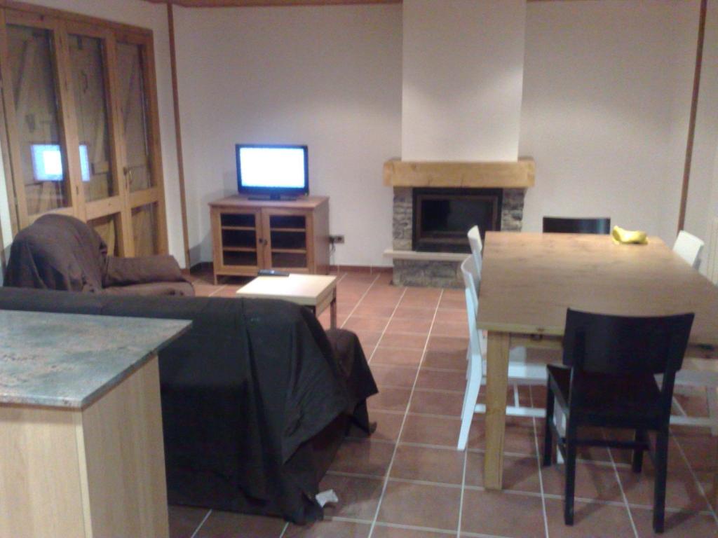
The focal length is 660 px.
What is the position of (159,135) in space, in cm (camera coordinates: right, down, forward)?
(-174, -116, 573)

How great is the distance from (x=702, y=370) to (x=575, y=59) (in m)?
3.63

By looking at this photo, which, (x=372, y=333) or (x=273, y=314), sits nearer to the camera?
(x=273, y=314)

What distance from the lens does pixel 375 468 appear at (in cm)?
286

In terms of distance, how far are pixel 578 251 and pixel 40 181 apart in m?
3.38

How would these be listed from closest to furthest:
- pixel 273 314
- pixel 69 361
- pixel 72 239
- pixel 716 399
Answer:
pixel 69 361 → pixel 273 314 → pixel 716 399 → pixel 72 239

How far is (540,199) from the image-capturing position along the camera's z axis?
584 cm

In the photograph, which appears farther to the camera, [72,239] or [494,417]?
[72,239]

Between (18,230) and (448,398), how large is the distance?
2754 millimetres

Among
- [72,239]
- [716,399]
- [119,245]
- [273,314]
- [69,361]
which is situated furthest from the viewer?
[119,245]

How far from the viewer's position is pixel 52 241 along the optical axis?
3750 mm

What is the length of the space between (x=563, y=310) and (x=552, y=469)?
77cm

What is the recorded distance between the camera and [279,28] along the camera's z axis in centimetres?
589

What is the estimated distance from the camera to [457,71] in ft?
17.4

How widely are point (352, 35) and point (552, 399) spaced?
407 centimetres

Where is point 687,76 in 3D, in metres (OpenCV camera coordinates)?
(2.56, -1.50, 5.13)

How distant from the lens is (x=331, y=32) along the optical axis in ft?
19.1

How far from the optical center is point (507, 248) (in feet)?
12.3

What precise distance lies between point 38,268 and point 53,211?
796 mm

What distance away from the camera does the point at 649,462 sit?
290cm

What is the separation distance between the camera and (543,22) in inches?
215

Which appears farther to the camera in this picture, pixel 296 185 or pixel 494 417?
pixel 296 185

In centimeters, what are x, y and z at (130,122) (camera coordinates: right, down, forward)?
(-187, -120, 539)
